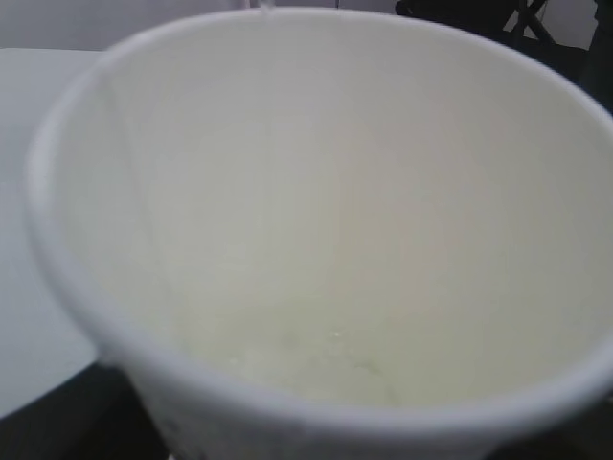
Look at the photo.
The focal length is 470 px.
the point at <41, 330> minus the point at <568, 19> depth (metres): -1.81
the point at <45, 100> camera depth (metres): 0.47
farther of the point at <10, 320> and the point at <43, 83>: point at <43, 83>
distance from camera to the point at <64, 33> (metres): 0.63
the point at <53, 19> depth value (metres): 0.62
